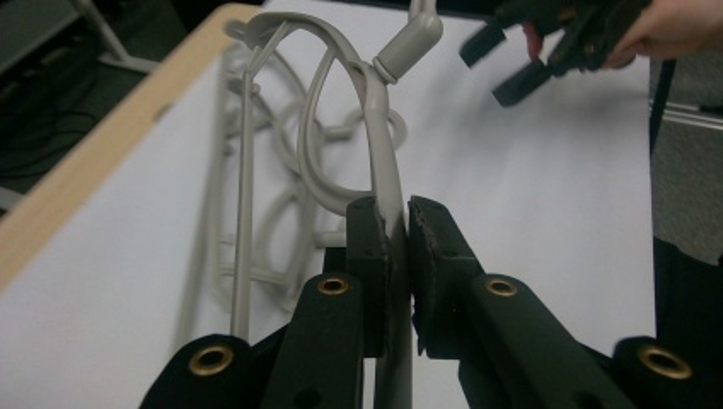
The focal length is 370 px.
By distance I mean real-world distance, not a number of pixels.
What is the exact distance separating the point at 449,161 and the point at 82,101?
5.836 feet

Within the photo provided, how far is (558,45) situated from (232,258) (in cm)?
30.7

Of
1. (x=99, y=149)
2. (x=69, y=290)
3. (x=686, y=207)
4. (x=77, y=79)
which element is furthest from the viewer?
(x=77, y=79)

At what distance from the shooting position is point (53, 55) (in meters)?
1.749

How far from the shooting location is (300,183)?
34.8 centimetres

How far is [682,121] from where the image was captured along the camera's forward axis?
3.730 ft

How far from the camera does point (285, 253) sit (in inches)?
12.50

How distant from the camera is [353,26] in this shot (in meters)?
0.487

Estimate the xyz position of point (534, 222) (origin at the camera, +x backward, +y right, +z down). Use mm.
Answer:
(-311, 147, 16)

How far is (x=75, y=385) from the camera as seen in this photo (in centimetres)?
27.2

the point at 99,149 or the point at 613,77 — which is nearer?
the point at 613,77

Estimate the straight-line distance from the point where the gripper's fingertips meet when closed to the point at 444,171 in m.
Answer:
0.249

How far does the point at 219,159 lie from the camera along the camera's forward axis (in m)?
0.379

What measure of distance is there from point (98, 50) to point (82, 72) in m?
0.165

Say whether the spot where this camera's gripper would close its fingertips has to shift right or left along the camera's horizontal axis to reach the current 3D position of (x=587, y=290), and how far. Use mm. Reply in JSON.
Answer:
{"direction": "right", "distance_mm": 160}

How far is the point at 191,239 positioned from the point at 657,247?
17.60 inches

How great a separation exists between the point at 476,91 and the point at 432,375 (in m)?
0.294

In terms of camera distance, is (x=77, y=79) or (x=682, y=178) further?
(x=77, y=79)

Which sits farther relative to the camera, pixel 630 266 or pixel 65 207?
pixel 65 207

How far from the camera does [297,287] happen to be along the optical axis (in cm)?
29.3

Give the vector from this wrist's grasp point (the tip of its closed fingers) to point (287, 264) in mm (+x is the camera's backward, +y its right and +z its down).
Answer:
(-198, -72, 45)

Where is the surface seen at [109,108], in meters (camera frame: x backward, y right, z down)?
(-1.509, -1.030, -0.395)

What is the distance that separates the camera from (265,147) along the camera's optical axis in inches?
15.22

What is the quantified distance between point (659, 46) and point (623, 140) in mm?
88

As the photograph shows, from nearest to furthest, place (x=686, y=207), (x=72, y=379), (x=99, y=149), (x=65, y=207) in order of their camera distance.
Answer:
(x=72, y=379) < (x=65, y=207) < (x=99, y=149) < (x=686, y=207)

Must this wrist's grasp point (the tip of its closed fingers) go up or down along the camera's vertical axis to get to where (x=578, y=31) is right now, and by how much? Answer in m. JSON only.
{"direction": "up", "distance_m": 0.127}

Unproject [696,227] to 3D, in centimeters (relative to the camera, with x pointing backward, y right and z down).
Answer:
(-94.3, 86.7, 6.1)
